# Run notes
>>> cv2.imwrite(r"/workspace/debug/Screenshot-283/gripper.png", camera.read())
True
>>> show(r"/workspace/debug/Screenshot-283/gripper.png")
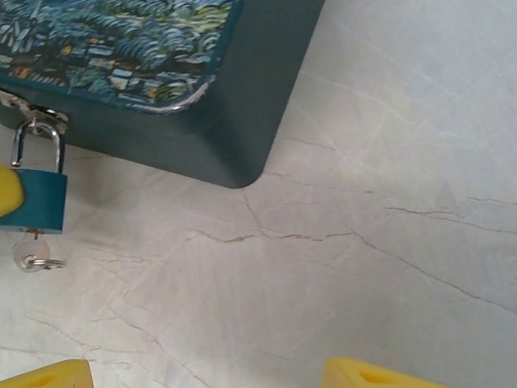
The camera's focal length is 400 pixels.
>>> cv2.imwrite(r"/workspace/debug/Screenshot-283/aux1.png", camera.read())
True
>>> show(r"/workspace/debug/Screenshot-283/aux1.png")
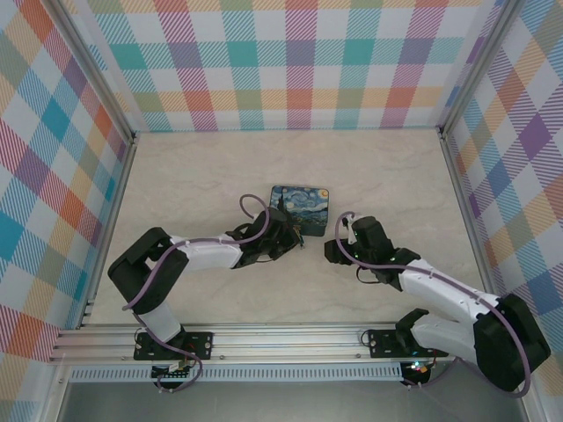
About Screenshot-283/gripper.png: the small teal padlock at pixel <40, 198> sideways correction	Left: 6.5 centimeters.
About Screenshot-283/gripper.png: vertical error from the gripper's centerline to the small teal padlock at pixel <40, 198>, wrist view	Up: 1.2 centimeters.
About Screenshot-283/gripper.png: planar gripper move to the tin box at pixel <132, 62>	Left: 2.1 centimeters and up: 6.4 centimeters.
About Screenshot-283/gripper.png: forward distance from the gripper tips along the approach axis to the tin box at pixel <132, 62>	6.0 centimeters.
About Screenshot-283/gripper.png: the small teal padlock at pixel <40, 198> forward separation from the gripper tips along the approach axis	8.2 centimeters.
